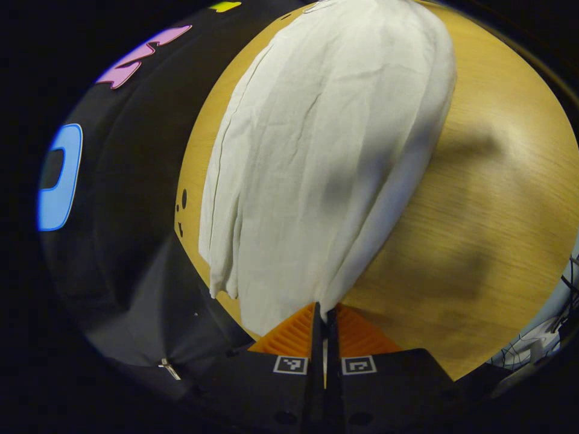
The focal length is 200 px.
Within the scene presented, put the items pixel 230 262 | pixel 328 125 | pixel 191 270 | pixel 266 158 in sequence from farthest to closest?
pixel 191 270 > pixel 230 262 > pixel 266 158 > pixel 328 125

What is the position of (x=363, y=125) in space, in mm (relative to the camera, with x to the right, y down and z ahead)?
(46, -71, 109)

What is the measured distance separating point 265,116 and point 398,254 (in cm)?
19.4

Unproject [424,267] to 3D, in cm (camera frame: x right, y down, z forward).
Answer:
(7.7, 3.4, 8.8)

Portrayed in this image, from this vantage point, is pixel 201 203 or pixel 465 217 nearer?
pixel 465 217

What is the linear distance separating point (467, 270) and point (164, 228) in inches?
27.32

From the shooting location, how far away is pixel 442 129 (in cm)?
7.6

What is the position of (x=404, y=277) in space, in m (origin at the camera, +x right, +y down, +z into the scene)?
(0.069, 0.043, 0.097)

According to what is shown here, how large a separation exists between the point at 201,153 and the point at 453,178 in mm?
436

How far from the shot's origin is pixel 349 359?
2.23 inches

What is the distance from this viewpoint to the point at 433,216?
0.280 feet

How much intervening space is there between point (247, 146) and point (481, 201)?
23.2 centimetres

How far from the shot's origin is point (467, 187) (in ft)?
0.229

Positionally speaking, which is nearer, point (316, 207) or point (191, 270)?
point (316, 207)

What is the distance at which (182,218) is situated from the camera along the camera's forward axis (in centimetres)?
46.8

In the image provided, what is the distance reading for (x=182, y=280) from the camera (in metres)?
0.529

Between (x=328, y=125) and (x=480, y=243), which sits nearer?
(x=480, y=243)

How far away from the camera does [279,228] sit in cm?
17.2

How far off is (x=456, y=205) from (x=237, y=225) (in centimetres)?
21.1

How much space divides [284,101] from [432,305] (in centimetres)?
23.3

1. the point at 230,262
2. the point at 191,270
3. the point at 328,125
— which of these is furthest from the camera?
the point at 191,270

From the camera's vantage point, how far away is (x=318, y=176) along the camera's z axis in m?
0.139

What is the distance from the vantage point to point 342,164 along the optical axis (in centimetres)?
12.4
